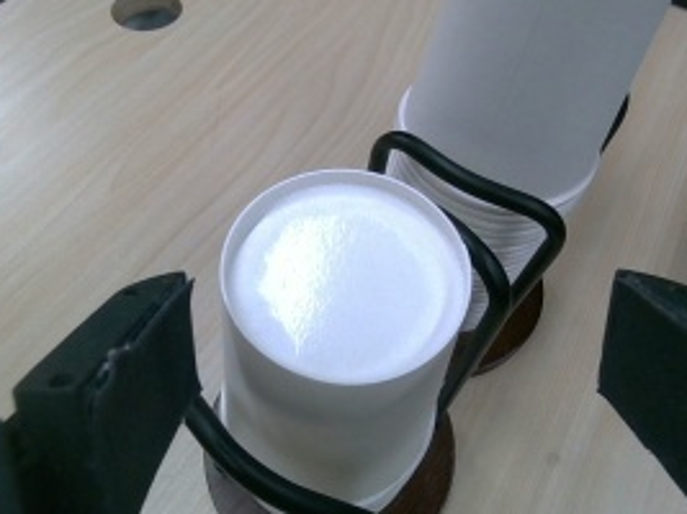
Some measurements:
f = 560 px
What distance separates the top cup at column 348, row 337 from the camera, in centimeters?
~11.3 centimeters

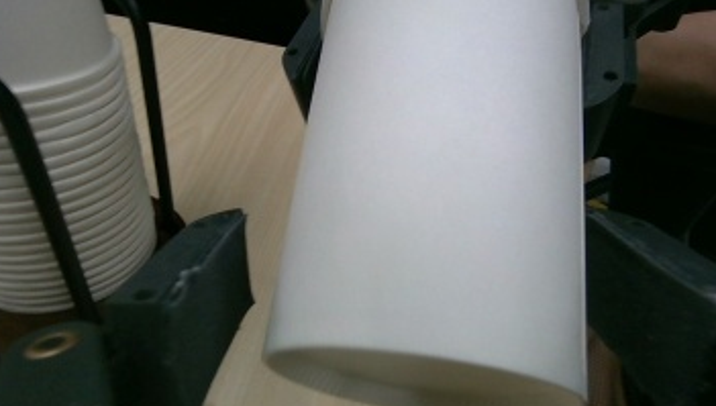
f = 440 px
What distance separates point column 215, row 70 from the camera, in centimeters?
~41.9 centimeters

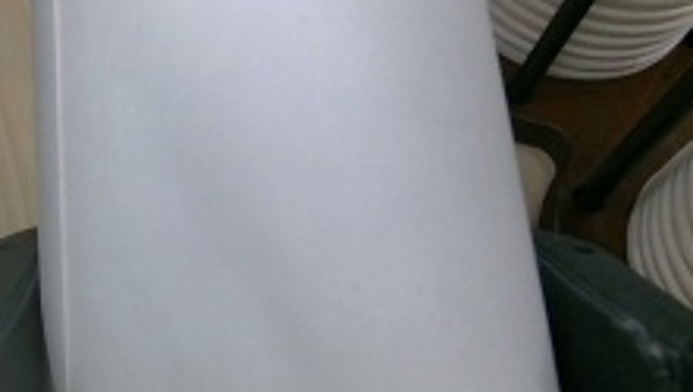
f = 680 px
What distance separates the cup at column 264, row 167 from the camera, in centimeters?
~5.5 centimeters

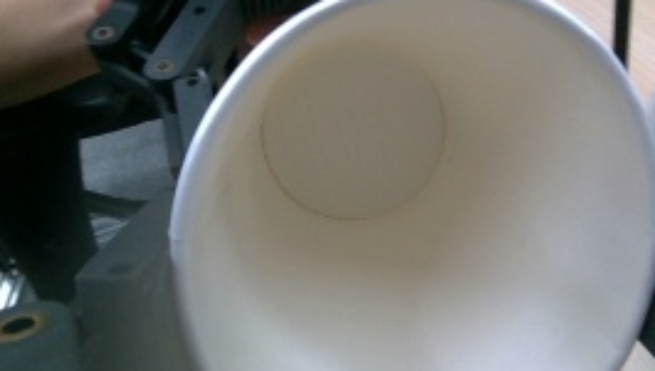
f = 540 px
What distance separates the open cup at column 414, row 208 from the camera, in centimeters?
~14.3 centimeters

